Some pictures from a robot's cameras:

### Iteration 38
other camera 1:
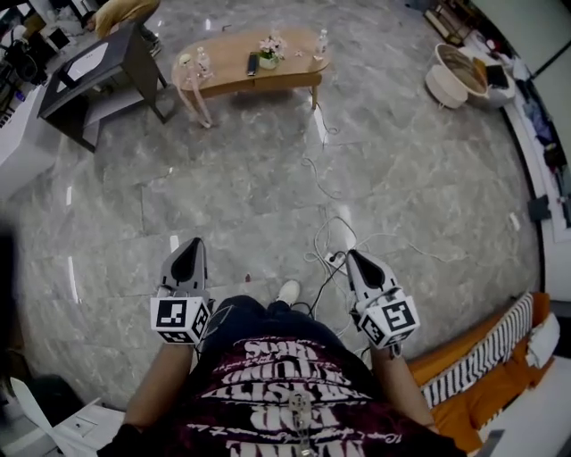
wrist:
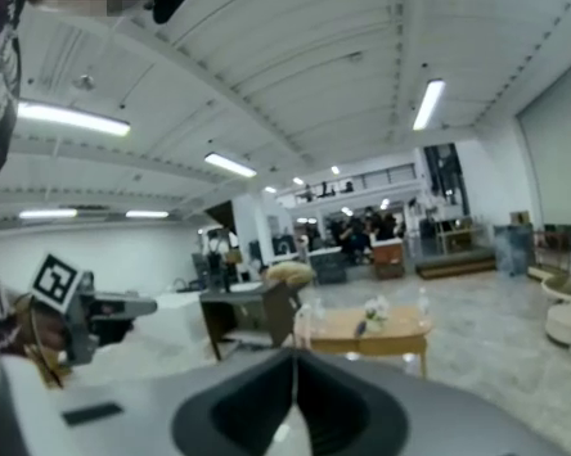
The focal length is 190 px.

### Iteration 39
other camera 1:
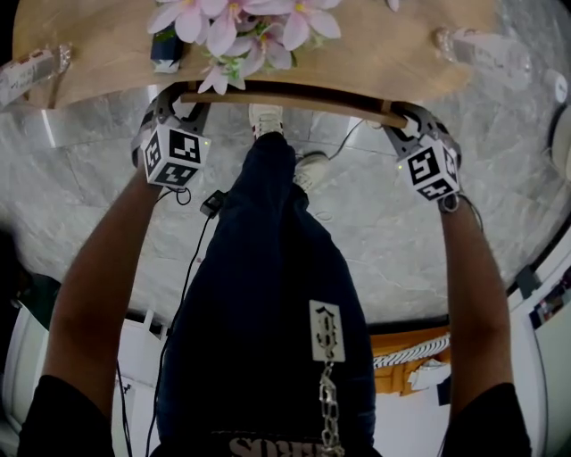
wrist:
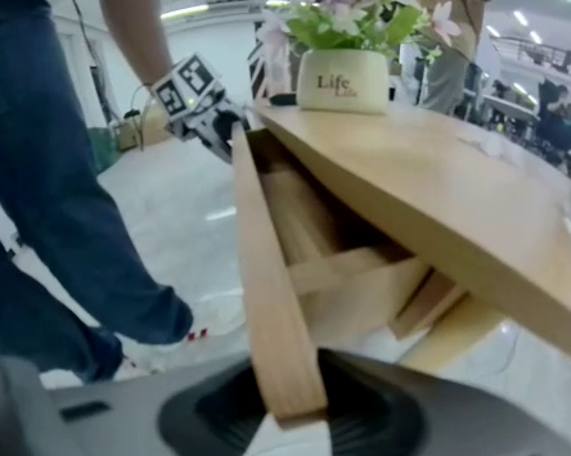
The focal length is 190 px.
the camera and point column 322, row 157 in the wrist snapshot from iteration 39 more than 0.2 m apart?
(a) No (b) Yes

(a) No

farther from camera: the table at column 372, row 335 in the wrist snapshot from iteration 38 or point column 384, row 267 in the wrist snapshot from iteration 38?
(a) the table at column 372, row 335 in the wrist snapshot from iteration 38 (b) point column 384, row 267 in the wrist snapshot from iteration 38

(b) point column 384, row 267 in the wrist snapshot from iteration 38

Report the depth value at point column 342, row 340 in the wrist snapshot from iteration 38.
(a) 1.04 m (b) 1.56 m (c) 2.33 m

(a) 1.04 m

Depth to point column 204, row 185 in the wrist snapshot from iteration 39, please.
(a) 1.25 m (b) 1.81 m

(a) 1.25 m

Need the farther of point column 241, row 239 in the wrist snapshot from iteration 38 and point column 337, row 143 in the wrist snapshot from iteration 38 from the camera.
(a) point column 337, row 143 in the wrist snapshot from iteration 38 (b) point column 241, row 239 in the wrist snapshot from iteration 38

(b) point column 241, row 239 in the wrist snapshot from iteration 38

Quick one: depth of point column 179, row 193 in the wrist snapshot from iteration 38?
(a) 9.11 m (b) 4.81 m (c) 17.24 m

(b) 4.81 m

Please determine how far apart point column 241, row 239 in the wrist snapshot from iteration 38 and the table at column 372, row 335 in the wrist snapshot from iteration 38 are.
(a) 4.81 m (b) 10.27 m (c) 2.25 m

(a) 4.81 m

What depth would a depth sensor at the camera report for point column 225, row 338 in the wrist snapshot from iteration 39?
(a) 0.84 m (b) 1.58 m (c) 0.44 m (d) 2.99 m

(c) 0.44 m

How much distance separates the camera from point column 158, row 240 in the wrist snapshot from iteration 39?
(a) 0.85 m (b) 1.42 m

(a) 0.85 m

